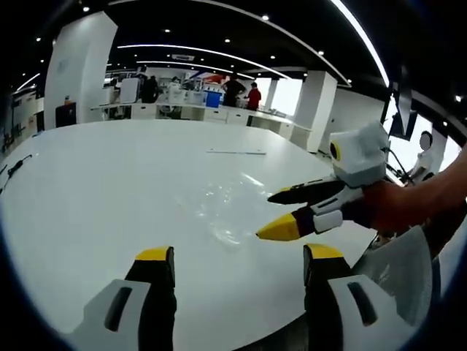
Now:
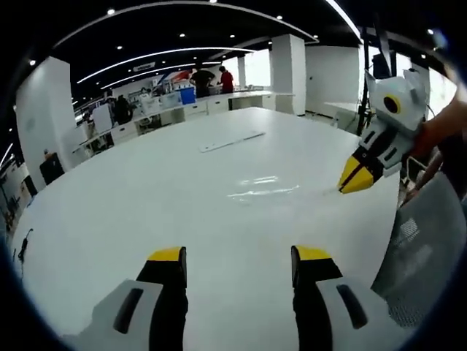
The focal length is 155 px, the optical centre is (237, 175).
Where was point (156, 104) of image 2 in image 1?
[181, 97]
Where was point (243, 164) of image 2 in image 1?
[237, 172]
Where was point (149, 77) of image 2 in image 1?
[184, 68]
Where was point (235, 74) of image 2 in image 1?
[264, 94]
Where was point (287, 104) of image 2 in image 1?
[302, 138]
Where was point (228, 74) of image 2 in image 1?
[256, 92]
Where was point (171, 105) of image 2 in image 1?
[195, 103]
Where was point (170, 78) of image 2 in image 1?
[203, 77]
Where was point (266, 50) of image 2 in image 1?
[300, 81]
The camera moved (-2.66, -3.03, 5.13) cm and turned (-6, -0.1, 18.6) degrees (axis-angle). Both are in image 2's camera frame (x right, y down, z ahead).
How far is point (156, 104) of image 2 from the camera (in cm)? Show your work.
Match in image 1: (181, 97)
Lens distortion: too large to triangulate
Estimated depth: about 191.7 cm
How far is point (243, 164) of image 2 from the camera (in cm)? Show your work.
Match in image 1: (237, 172)
Lens distortion: small
Without the rotation = (237, 172) rotated by (6, 0.1, -18.6) degrees = (234, 156)
Disparity in x = 234 - 243 = -9 px, too small to triangulate
Estimated depth: about 44.5 cm
